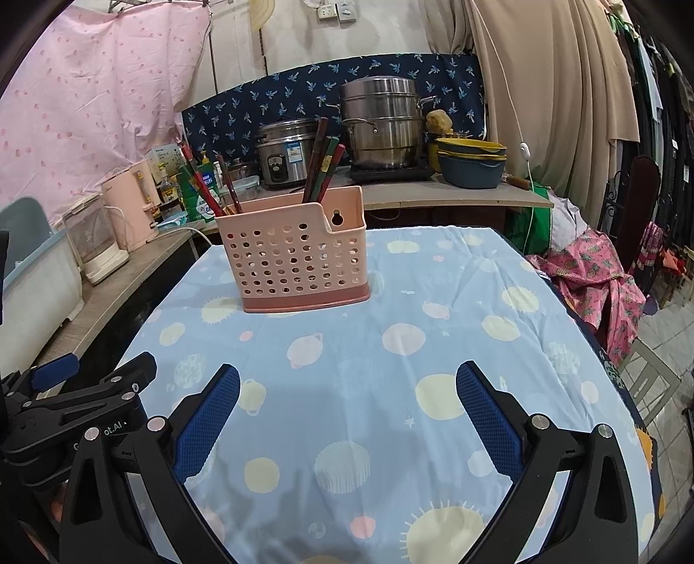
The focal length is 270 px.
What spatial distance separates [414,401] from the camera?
23.1 centimetres

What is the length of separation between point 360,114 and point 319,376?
788mm

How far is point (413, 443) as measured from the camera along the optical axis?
19.8cm

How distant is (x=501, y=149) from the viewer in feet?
2.056

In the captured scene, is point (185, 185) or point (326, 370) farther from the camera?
point (185, 185)

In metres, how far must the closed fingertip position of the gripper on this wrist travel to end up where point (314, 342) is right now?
0.184

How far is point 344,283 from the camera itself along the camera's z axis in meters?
0.357

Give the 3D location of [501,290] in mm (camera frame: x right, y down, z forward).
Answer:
(223, -1, 349)

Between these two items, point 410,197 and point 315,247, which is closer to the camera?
point 315,247

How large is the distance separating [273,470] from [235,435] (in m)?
0.054

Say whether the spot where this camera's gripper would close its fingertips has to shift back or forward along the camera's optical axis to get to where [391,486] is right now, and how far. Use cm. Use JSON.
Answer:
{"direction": "forward", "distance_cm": 4.0}

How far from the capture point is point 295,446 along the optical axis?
206mm

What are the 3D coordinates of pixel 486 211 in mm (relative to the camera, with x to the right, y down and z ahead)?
(434, -252, 745)

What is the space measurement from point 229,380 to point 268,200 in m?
0.297

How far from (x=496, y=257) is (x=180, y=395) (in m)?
0.526

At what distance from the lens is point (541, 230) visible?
732mm

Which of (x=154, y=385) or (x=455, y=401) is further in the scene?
(x=154, y=385)

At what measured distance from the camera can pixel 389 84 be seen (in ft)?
2.082

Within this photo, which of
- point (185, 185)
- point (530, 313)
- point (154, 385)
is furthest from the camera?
point (185, 185)

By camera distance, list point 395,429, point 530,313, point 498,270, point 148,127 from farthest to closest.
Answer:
point 148,127, point 498,270, point 530,313, point 395,429

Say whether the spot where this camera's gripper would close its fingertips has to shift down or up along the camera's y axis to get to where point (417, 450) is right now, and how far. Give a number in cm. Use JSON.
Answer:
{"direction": "down", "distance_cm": 9.6}

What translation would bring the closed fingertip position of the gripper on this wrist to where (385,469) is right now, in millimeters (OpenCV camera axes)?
(29, 107, 53)

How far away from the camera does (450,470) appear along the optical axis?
17.0 centimetres

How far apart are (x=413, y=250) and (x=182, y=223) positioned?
0.704 metres

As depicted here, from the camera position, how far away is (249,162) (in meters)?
1.049

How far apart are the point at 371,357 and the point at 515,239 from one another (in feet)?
2.706

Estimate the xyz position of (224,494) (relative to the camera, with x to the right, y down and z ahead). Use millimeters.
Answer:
(-108, 175, 164)
